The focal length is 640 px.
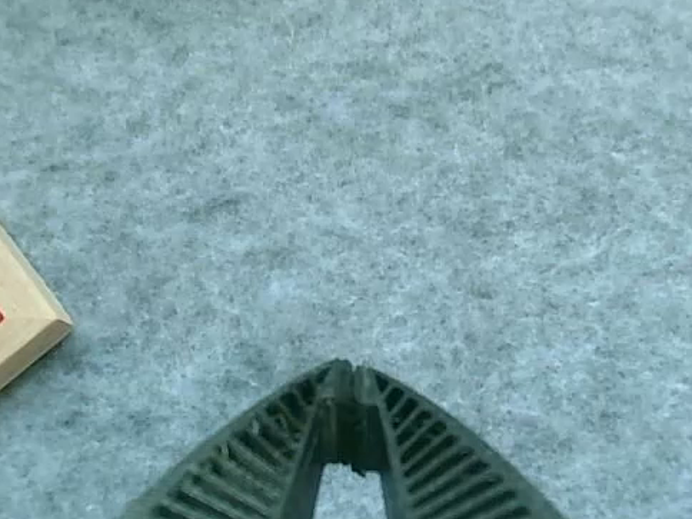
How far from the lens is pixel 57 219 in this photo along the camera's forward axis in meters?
0.182

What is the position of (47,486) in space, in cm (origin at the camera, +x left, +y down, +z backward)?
(6.9, 5.3, -15.7)

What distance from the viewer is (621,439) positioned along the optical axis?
0.460 feet

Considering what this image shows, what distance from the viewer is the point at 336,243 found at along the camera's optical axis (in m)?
0.167

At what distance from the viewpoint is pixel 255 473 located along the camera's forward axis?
0.313 feet

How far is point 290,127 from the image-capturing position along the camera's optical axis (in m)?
0.181

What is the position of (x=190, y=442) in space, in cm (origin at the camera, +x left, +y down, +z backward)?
(3.6, 4.3, -15.5)

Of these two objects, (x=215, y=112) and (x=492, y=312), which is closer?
(x=492, y=312)

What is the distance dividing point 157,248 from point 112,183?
25mm

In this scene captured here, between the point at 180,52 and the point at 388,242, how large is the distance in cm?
8.8

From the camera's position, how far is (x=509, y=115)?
0.173m

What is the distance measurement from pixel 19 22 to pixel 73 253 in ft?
0.275

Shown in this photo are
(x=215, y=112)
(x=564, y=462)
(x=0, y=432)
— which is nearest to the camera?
(x=564, y=462)

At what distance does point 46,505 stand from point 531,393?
0.115m

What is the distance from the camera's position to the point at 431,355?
0.503ft

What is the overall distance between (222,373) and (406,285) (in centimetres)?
5.0

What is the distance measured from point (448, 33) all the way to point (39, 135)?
12.1cm

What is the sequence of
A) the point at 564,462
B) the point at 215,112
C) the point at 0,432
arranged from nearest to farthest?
the point at 564,462
the point at 0,432
the point at 215,112

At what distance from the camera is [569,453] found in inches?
5.55

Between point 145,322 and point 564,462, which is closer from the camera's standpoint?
point 564,462

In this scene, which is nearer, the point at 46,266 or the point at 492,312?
the point at 492,312

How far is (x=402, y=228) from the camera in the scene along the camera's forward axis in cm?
16.6

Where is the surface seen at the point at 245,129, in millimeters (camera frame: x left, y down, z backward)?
(28, -37, -184)
